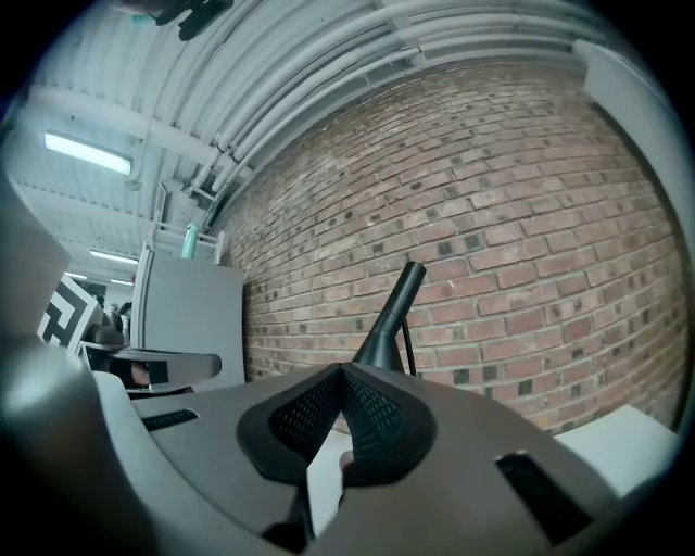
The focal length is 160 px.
The spot at pixel [442, 188] has a depth from the camera of 434 millimeters.
Between the spot at pixel [492, 348] and the spot at pixel [261, 302], the one lying at greater depth is the spot at pixel [261, 302].
Looking at the spot at pixel [312, 212] and the spot at pixel [393, 268], what sits nearer the lens is the spot at pixel [393, 268].
The photo places the spot at pixel [422, 169] at a depth of 474 millimeters.
A straight line from the spot at pixel [393, 268] to the spot at pixel [261, 302] would be 703 millimeters long.
Along the camera's viewing axis, the spot at pixel [364, 312] is 509 millimeters out.
